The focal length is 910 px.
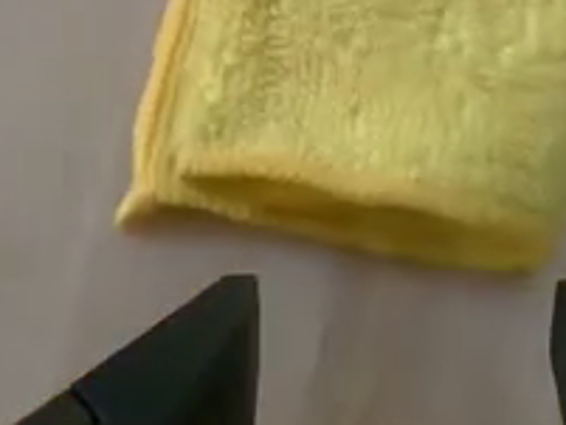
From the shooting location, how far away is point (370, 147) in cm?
13.9

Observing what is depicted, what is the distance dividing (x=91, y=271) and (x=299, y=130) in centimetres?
4.4

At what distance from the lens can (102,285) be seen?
156mm

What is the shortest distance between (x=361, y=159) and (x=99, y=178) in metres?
0.048

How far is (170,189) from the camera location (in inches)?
5.84

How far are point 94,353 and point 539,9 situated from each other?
9.1 cm

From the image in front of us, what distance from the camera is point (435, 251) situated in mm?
146

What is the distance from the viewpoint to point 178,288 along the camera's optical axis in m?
0.154

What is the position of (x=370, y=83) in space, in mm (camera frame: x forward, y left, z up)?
(141, -14, 20)

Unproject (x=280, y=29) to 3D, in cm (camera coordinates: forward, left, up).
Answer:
(14.5, 0.0, 2.9)

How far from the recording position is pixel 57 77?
0.165m

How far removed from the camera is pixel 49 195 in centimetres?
16.1

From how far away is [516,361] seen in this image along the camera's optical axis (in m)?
0.145

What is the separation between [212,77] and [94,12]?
35 millimetres

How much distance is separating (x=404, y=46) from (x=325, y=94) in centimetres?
1.5

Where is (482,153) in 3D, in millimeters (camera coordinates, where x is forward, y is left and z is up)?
(137, -31, 9)

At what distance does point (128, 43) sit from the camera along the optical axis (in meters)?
0.164
